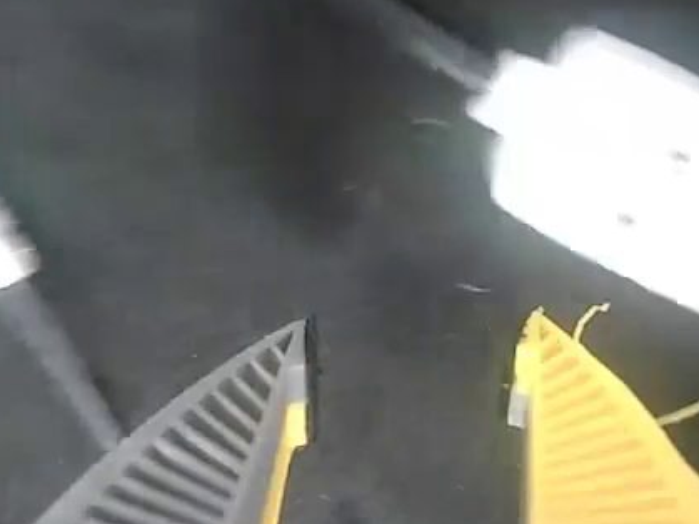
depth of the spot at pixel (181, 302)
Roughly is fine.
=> 14 cm
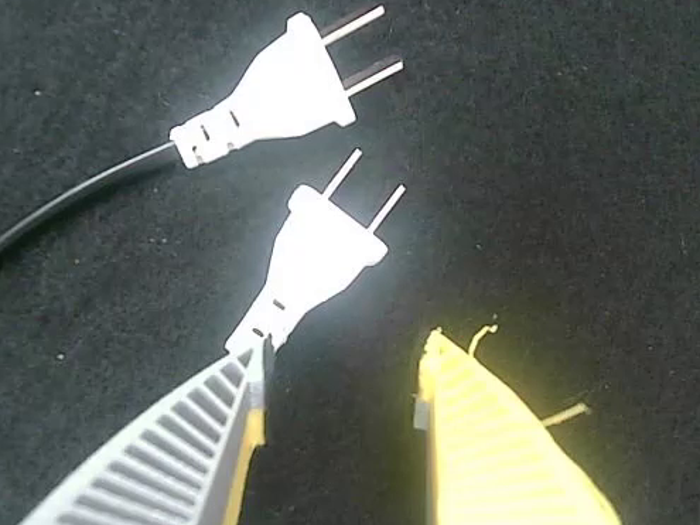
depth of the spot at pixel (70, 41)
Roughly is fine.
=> 14 cm
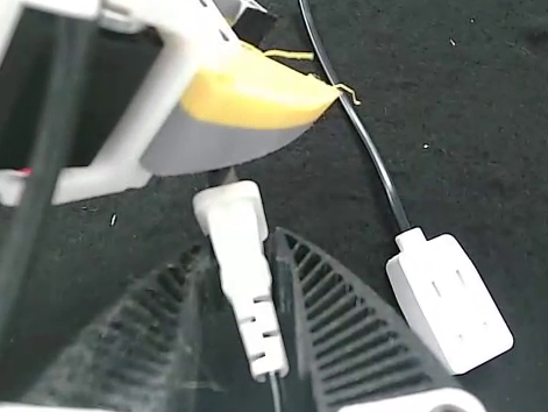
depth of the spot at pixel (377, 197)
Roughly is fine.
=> 23 cm
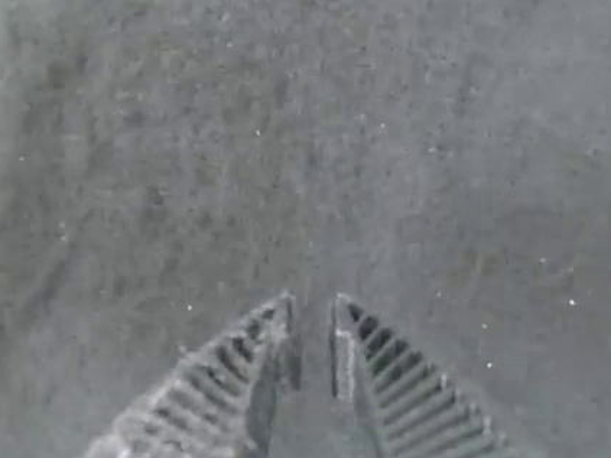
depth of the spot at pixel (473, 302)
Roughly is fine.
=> 16 cm
